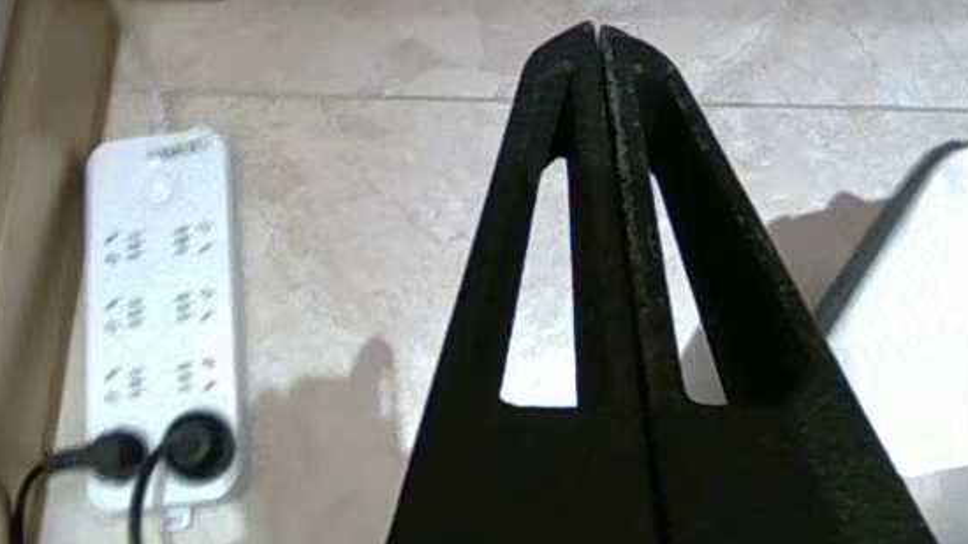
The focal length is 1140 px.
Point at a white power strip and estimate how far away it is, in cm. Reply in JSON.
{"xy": [164, 316], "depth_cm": 72.6}
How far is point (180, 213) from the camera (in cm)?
74.9
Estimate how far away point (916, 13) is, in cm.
81.5
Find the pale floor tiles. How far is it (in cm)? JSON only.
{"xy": [462, 44], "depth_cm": 81.4}
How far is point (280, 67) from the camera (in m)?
0.814
